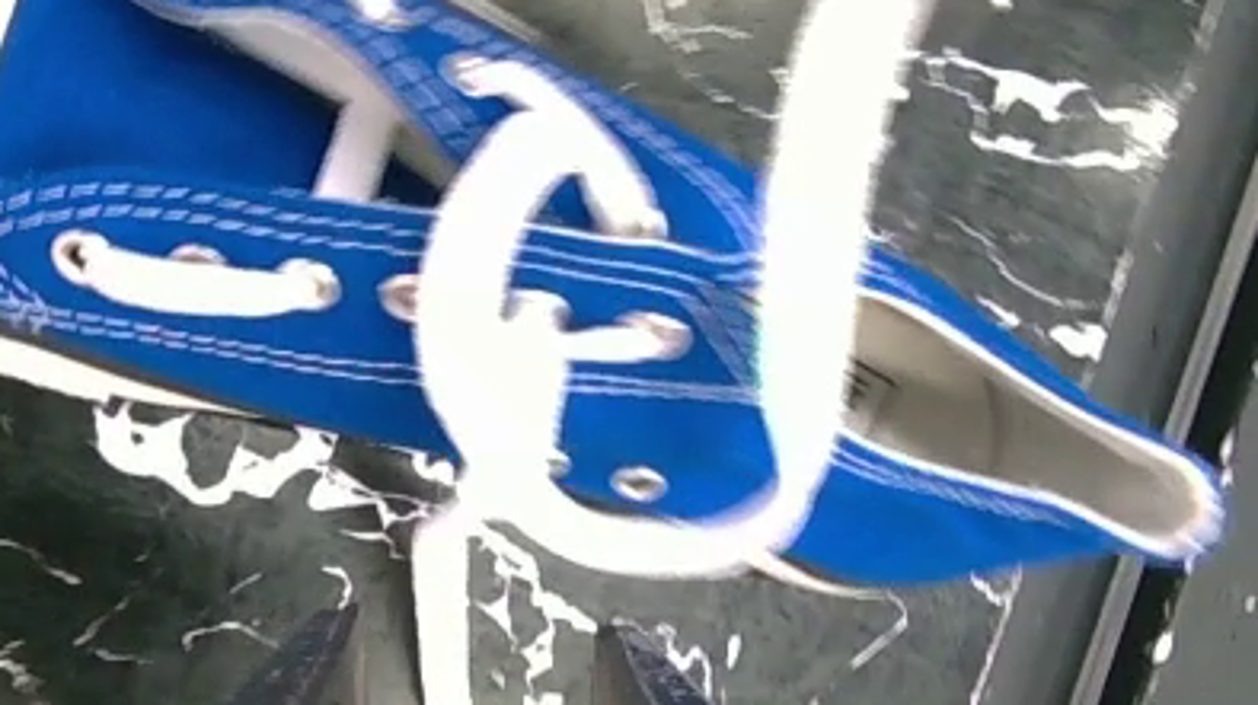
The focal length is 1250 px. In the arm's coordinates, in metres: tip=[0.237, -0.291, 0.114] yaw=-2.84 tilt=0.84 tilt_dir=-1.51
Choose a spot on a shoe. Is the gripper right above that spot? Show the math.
Shoe: pixel (276, 192)
Spot straight below the gripper: (363, 561)
Error right in the image ≈ -0.022 m
Error up in the image ≈ 0.059 m
Image right, in the arm's axes = (cos(yaw), sin(yaw)) = (cos(-2.84), sin(-2.84)) = (-0.955, -0.297)
Image up, in the arm's axes = (-sin(yaw), cos(yaw)) = (0.297, -0.955)
Move = error right * image right + error up * image up = -0.022 * (-0.955, -0.297) + 0.059 * (0.297, -0.955) = (0.039, -0.050) m
Goal = tip + move = (0.237, -0.291) + (0.039, -0.050) = (0.276, -0.341) m
Distance to move = sqrt(0.039^2 + (-0.050)^2) = 0.063 m
Lined up (within 0.02 m)? 0.063 >= 0.02, so no
